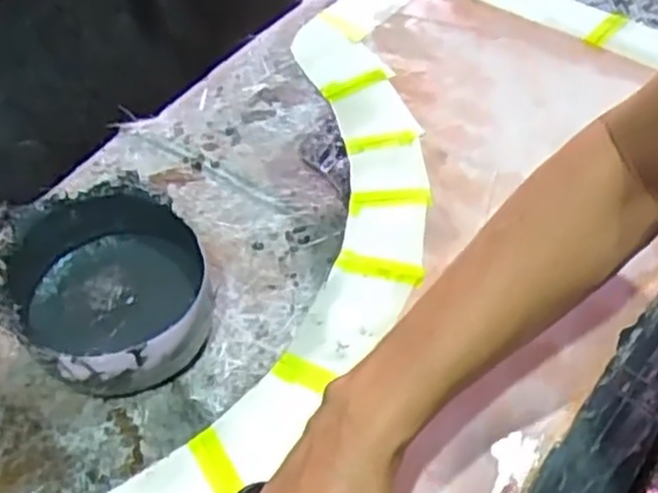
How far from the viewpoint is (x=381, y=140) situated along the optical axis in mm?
617

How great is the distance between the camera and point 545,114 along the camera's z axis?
24.12 inches

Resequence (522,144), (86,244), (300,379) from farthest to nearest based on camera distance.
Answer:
1. (86,244)
2. (522,144)
3. (300,379)

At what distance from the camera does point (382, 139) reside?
618mm

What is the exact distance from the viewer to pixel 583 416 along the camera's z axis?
18.05 inches

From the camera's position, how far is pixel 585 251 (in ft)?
1.256

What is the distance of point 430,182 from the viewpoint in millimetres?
583

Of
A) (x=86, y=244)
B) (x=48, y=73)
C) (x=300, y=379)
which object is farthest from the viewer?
(x=48, y=73)

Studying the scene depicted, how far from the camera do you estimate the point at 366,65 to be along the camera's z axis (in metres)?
0.691

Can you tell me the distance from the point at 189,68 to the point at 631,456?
1331mm

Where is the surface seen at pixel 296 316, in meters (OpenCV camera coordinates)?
(-0.032, 0.069, 0.734)

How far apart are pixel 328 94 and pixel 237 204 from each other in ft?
0.648

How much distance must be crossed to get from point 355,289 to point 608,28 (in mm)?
379

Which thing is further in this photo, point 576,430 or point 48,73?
point 48,73

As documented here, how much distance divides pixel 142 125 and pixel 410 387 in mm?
615

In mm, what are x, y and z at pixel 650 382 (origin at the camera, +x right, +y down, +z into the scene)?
(211, 89, 474)

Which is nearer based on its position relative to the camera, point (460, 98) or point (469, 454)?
point (469, 454)

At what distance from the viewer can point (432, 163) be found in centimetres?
59.6

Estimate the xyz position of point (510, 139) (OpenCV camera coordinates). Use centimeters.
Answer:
(15.0, -8.9, 60.3)

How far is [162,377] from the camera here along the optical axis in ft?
2.236

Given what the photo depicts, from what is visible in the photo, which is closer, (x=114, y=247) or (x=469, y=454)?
(x=469, y=454)

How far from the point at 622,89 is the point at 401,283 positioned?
26.5 centimetres

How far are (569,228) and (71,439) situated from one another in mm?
489
